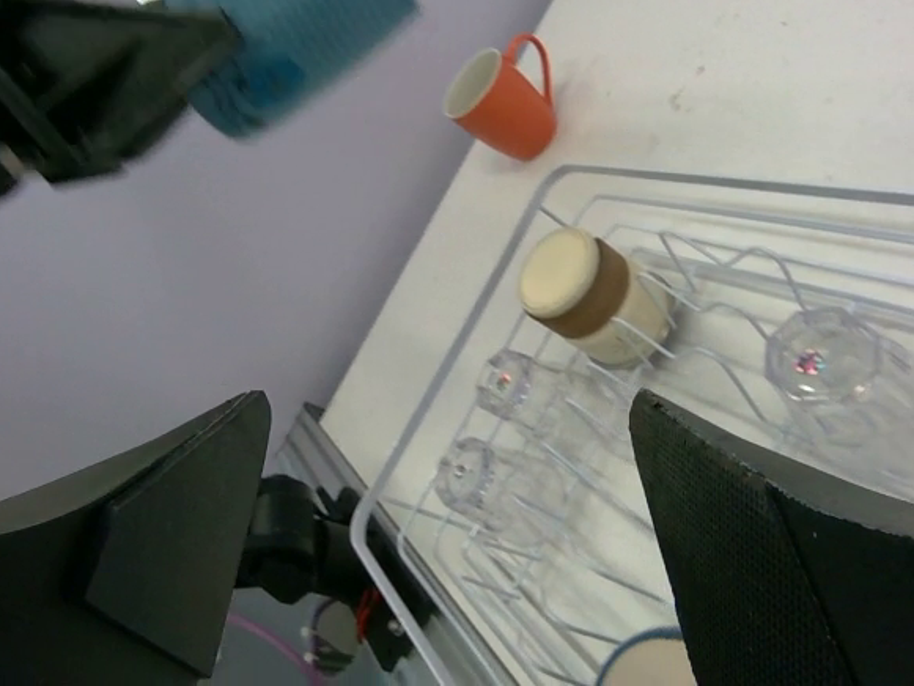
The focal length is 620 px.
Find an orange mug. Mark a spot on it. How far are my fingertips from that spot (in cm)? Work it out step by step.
Where the fingertips would meet: at (445, 392), depth ≈ 14.9 cm
Orange mug: at (493, 103), depth ≈ 60.8 cm
Forward = object depth − fingertip depth = 60.8 − 14.9 = 45.9 cm
Right of the fingertips ≈ 4.2 cm
Down from the fingertips ≈ -23.0 cm
Distance = √(forward² + right² + down²) = √(45.9² + 4.2² + (-23.0)²) = 51.5 cm
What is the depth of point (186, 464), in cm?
10.4
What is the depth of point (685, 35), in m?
0.569
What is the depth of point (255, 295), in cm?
74.7
